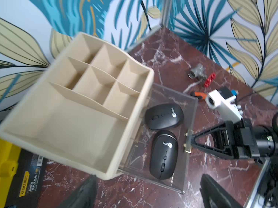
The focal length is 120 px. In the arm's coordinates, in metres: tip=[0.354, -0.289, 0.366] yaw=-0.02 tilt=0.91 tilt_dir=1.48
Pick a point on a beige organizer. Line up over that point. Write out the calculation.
Beige organizer: pixel (79, 122)
Spot straight below the gripper: (139, 173)
Offset right in the picture ≈ -0.119 m
Offset up in the picture ≈ 0.083 m
Picture right, in the arm's axes = (cos(yaw), sin(yaw)) = (cos(-0.02), sin(-0.02)) = (1.000, -0.020)
Picture up, in the arm's axes = (-sin(yaw), cos(yaw)) = (0.020, 1.000)
Move = offset right × picture right + offset up × picture up = -0.119 × (1.000, -0.020) + 0.083 × (0.020, 1.000) = (-0.117, 0.085) m
New position = tip + move = (0.354, -0.289) + (-0.117, 0.085) = (0.237, -0.204) m
Distance to move = √((-0.117)² + 0.085²) = 0.145 m
Lined up before the move (within 0.02 m)? 0.145 ≥ 0.02, so no
